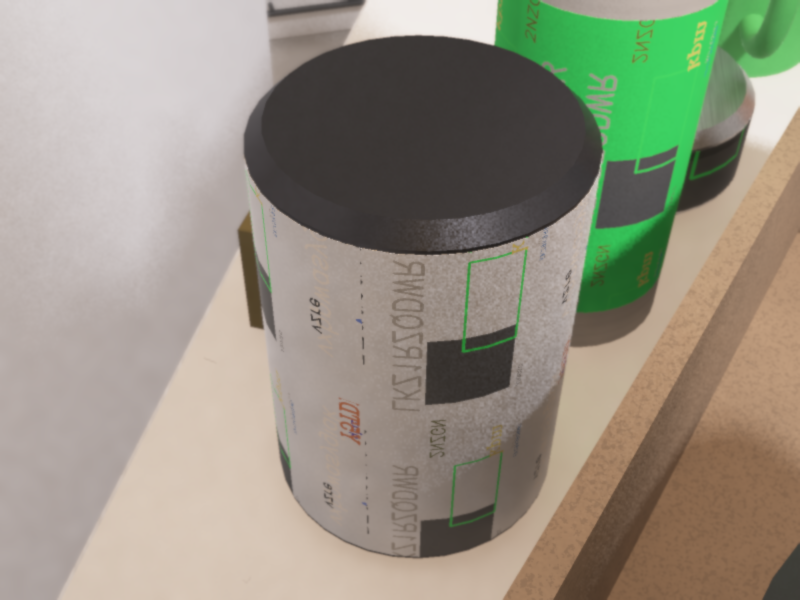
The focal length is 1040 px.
What depth would a depth sensor at the camera report for the can at (419, 282)? Round it.
=> 19 centimeters
What depth would a depth sensor at the camera report for the point at (298, 253)? Round it.
=> 20 centimeters
What depth would a depth sensor at the camera report for the point at (393, 170)? Round it.
=> 20 centimeters
What depth would a depth sensor at the camera report for the point at (624, 327)? Round it.
=> 32 centimeters
